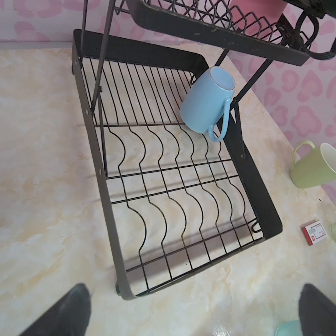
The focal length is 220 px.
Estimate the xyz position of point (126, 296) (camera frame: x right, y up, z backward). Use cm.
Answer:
(-4.7, -13.9, -26.4)

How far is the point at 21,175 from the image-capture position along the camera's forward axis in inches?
13.16

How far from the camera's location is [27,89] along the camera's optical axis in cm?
39.7

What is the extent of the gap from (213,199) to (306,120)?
451 mm

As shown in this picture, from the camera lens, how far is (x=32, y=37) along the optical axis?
460mm

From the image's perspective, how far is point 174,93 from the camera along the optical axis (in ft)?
1.654

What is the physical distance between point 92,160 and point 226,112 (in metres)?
0.245

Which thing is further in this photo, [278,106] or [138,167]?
[278,106]

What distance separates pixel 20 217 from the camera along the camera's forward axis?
0.310 m

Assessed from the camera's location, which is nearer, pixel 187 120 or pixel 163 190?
pixel 163 190

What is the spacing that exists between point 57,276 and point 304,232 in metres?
0.493

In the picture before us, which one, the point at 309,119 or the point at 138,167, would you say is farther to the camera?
the point at 309,119

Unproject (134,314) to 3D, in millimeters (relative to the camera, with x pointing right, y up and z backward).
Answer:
(-43, -183, -304)

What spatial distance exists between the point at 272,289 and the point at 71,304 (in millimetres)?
419

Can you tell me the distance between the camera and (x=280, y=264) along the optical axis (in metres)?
0.426

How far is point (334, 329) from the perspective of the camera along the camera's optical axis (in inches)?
2.57

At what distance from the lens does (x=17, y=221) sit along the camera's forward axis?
1.010ft

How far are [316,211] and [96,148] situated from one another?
547 mm

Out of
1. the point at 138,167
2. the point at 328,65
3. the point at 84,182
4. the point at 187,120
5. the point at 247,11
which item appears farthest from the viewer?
the point at 328,65

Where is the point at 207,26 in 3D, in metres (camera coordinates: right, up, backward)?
(0.038, 0.125, -0.209)

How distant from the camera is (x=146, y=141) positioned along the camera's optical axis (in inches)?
16.32

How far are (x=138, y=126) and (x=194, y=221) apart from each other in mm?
191

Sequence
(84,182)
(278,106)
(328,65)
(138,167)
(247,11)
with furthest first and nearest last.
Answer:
(278,106) > (328,65) > (138,167) > (84,182) > (247,11)
